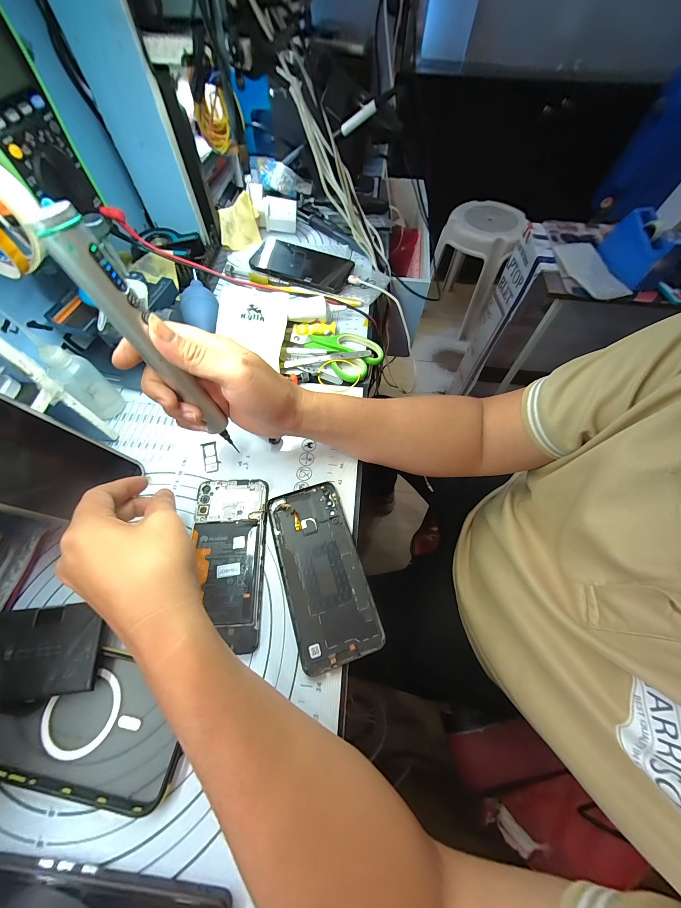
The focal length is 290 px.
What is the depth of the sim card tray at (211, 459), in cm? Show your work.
Edges: (208, 442), (213, 473)
Actual size parallel to the image plane ≈ 3.5 cm
Apparent size = √((213 - 208)² + (473 - 442)²) = 31 px
Distance = focal length × actual size / apparent size = 290 × 3.5 / 31 = 32.7 cm
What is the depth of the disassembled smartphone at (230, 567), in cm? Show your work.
Edges: (245, 480), (235, 653)
Actual size parallel to the image plane ≈ 16.4 cm
Apparent size = √((245 - 235)² + (653 - 480)²) = 173 px
Distance = focal length × actual size / apparent size = 290 × 16.4 / 173 = 27.5 cm
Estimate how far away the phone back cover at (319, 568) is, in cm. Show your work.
Edges: (292, 491), (346, 664)
Actual size parallel to the image plane ≈ 17.1 cm
Apparent size = √((346 - 292)² + (664 - 491)²) = 181 px
Distance = focal length × actual size / apparent size = 290 × 17.1 / 181 = 27.4 cm
